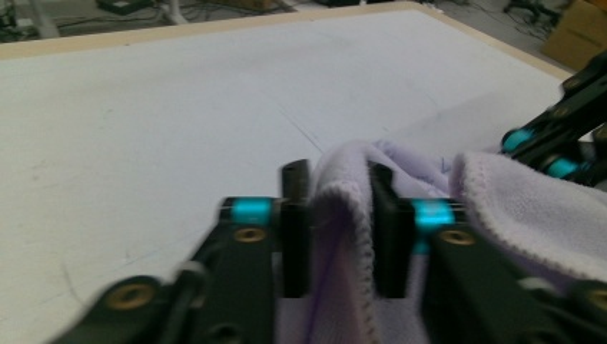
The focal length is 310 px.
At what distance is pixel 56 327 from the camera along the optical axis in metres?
0.115

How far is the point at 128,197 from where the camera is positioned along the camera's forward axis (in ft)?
0.521

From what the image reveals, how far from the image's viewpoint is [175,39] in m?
0.286

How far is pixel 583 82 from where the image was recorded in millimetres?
158

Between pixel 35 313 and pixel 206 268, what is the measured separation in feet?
0.339

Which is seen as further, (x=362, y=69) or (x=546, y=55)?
(x=546, y=55)

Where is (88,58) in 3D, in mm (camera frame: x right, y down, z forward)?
(-171, -90, 244)

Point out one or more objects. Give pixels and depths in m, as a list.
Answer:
- cloth [523, 208]: 0.133 m

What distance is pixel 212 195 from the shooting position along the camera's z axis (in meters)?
0.168

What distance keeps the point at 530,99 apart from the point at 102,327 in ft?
1.222

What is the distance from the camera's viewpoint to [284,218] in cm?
7.6

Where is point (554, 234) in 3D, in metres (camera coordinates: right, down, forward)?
(0.105, 0.026, 0.129)

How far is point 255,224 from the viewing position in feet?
0.244

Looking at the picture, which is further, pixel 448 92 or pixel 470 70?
pixel 470 70

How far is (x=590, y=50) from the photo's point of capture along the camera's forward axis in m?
2.033

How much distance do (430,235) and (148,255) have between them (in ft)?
0.401

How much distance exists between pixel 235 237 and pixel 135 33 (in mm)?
324

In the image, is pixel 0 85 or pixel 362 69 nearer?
pixel 0 85
